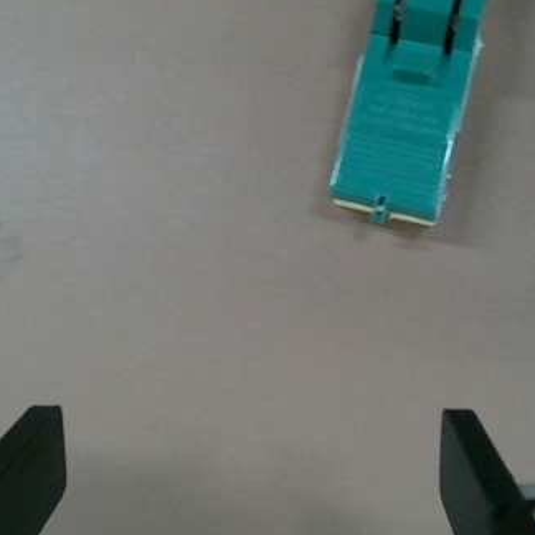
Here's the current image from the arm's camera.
Where does the load switch at 411,81 sit, left or right, with respect to the gripper?

right

What's the along-axis gap between the gripper tips and the load switch at 411,81, in millimeters? No need to be exact. Leave out the unit.

100

